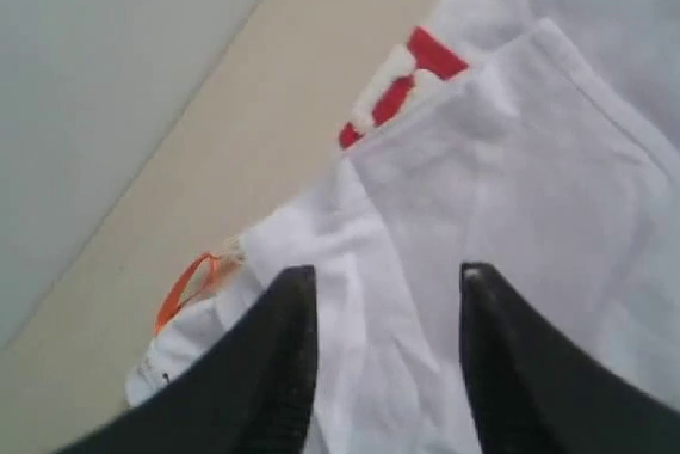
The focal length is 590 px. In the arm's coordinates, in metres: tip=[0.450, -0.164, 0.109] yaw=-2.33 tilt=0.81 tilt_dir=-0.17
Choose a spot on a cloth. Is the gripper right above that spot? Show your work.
Cloth: pixel (587, 163)
Where the gripper would land: (557, 318)
Gap right in the picture ≈ 0.016 m
Gap up in the picture ≈ 0.063 m
Picture right, in the arm's axes = (cos(yaw), sin(yaw)) = (cos(-2.33), sin(-2.33)) = (-0.688, -0.725)
Picture up, in the arm's axes = (-sin(yaw), cos(yaw)) = (0.725, -0.688)
Move = gap right × picture right + gap up × picture up = 0.016 × (-0.688, -0.725) + 0.063 × (0.725, -0.688) = (0.035, -0.055) m
Target = tip + move = (0.450, -0.164) + (0.035, -0.055) = (0.485, -0.219) m
Length of the move = √(0.035² + (-0.055)²) = 0.065 m
Lined up (within 0.02 m)? 0.065 ≥ 0.02, so no
